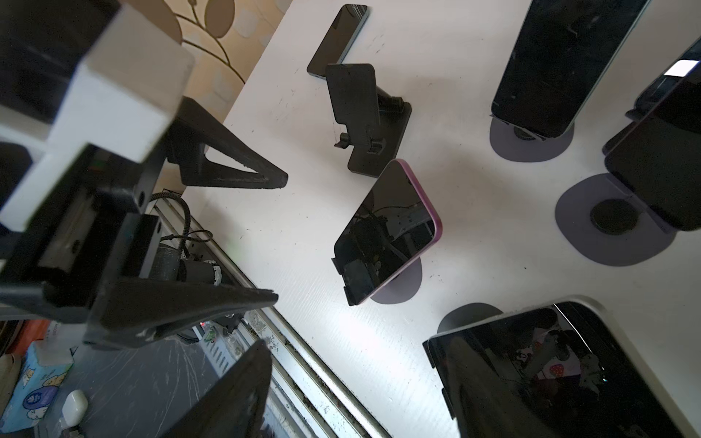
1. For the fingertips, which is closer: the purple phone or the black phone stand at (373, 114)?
The purple phone.
